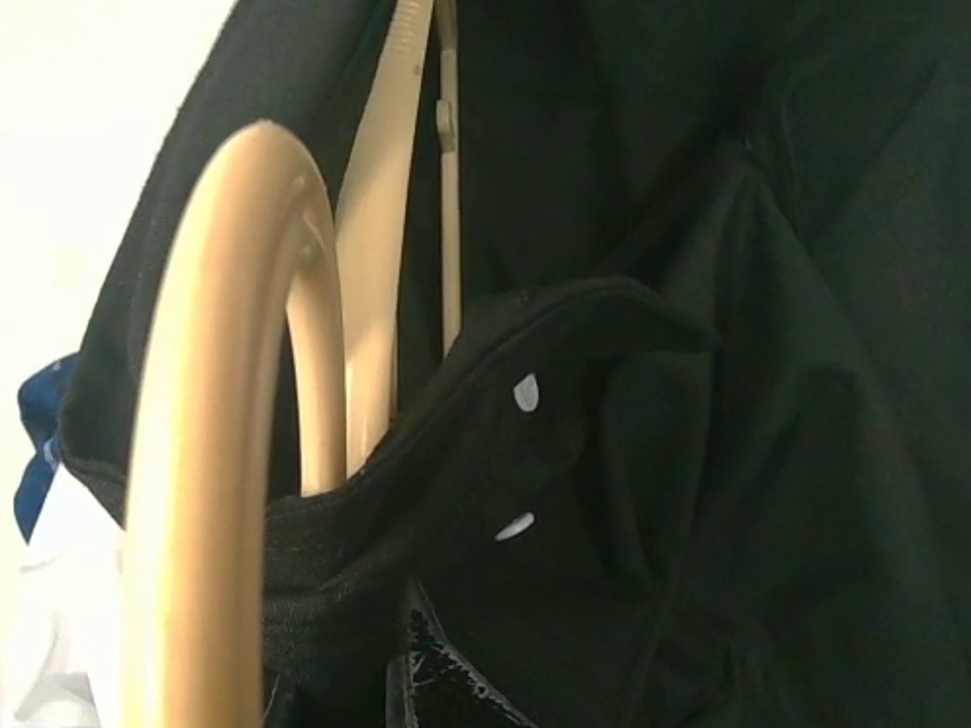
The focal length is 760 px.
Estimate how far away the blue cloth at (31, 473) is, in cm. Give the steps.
True span ~ 8.0 cm
Edge pixels: (22, 532), (48, 366)
Span in pixels = sqrt((48 - 22)**2 + (532 - 366)**2) = 168 px
Distance from the camera = focal length * true span / span in pixels = 760 * 8.0 / 168 = 36.2 cm
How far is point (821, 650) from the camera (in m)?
0.23
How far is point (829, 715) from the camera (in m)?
0.23
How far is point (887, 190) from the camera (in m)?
0.23
